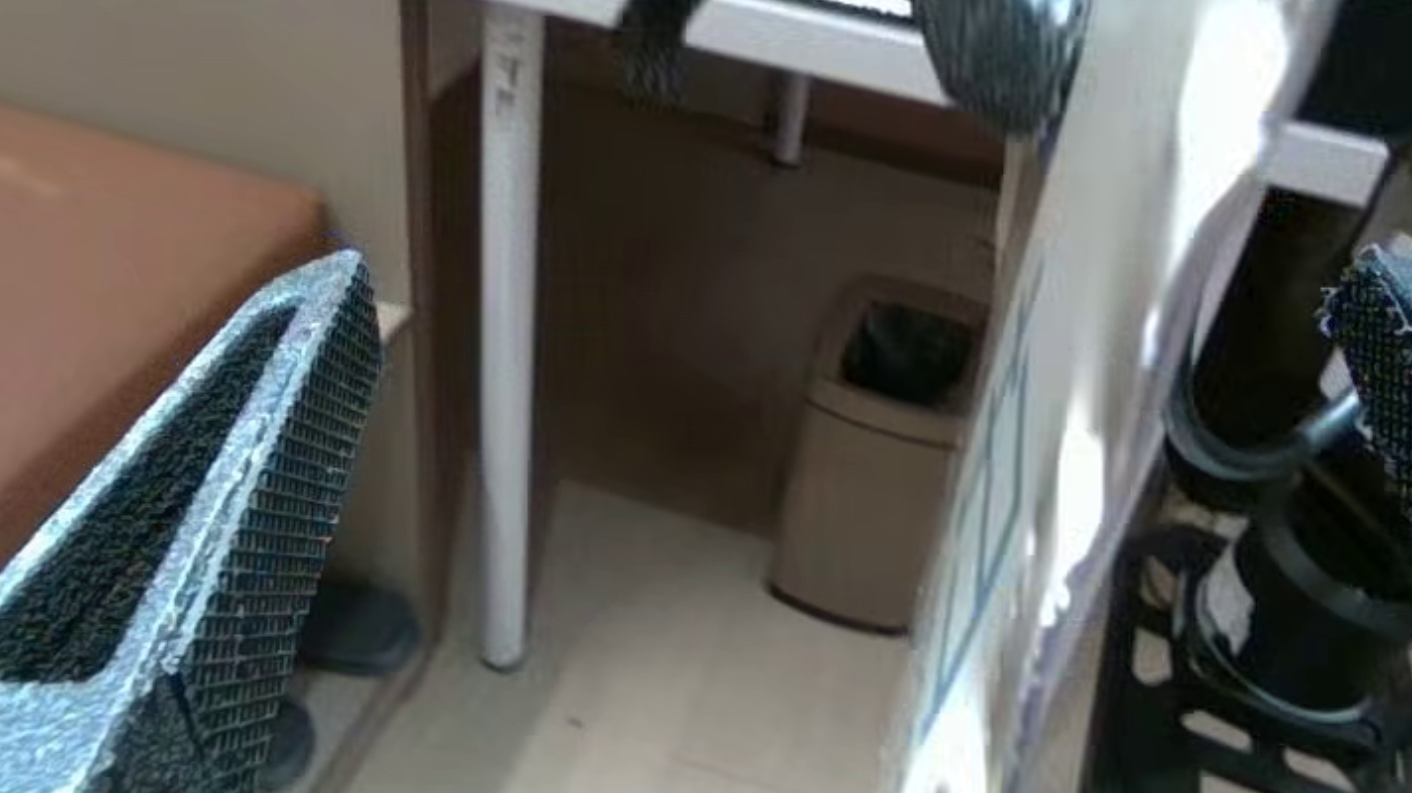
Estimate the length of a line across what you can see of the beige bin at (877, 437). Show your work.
Real size ≈ 34.2 cm
Opposite edges: (833, 619), (915, 286)
Apparent size = √((915 − 833)² + (619 − 286)²) = 343 px
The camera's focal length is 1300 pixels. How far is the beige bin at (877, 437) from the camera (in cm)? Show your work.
Depth = focal length × real size ÷ apparent size = 1300 × 34.2 ÷ 343 = 129.6 cm
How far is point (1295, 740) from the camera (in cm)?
57.1
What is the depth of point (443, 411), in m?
1.072
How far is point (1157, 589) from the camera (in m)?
0.655
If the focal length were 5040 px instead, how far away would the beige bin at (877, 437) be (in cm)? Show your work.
Depth = focal length × real size ÷ apparent size = 5040 × 34.2 ÷ 343 = 502.5 cm
